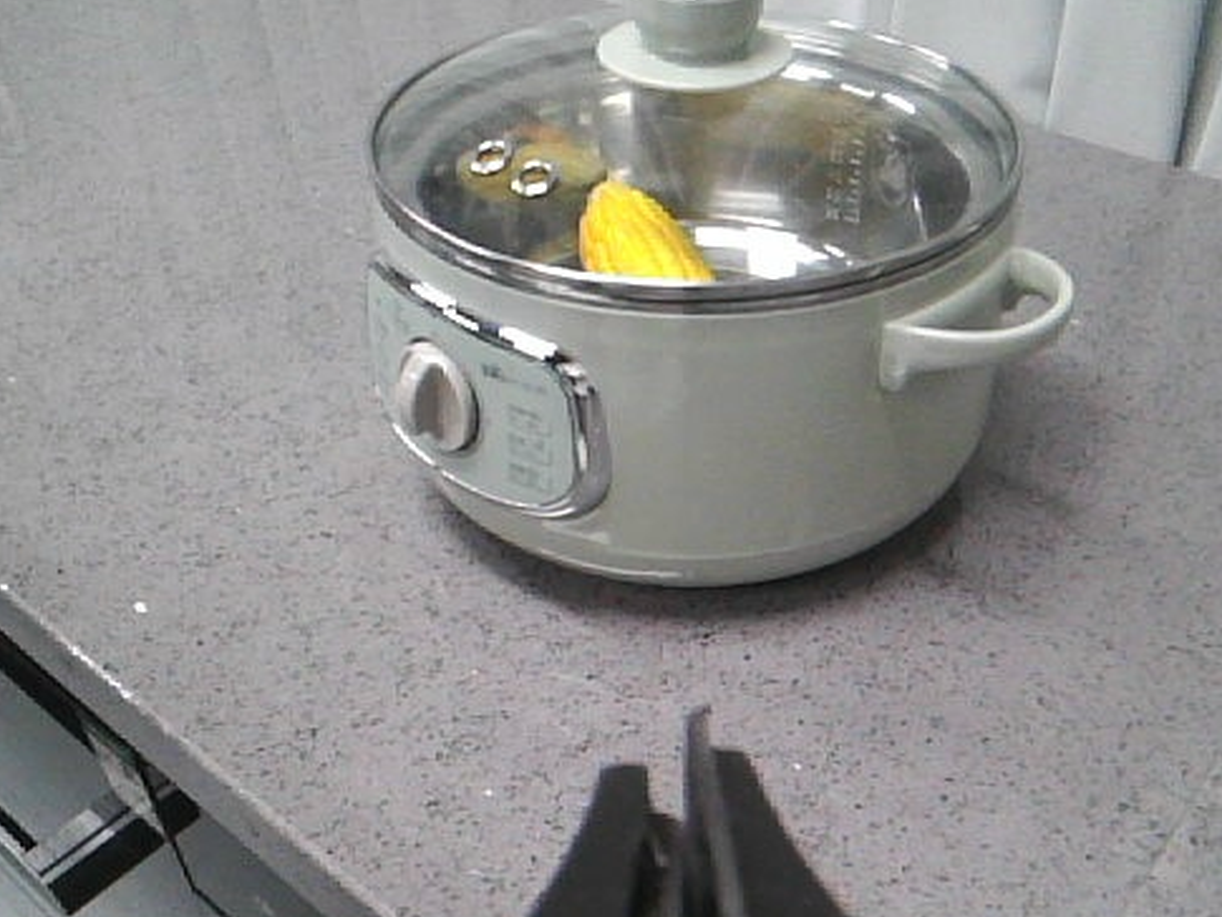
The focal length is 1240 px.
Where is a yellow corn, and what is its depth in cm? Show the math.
Pixel: (643, 235)
Endpoints: (580, 223), (690, 235)
Size in pixels = sqrt((690 - 580)^2 + (235 - 223)^2) = 111 px
Real size: about 4.8 cm
Distance = focal length * real size / size in pixels = 1240 * 4.8 / 111 = 53.6 cm
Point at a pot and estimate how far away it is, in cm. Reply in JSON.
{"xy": [689, 421], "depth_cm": 39.5}
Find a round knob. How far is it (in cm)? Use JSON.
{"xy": [694, 1], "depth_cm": 41.2}
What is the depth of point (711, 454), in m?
0.40
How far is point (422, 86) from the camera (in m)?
0.49
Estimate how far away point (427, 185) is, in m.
0.46
